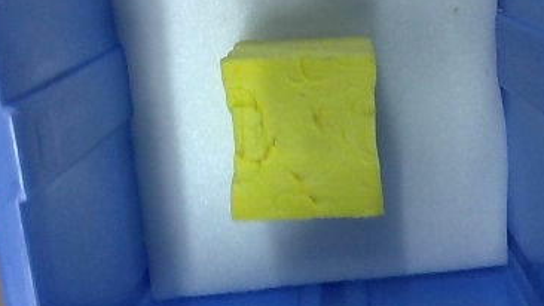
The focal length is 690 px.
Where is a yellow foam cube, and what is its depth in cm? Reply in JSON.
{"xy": [302, 129], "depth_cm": 25.2}
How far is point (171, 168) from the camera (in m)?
0.310
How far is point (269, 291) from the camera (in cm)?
33.2
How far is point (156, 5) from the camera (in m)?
0.296
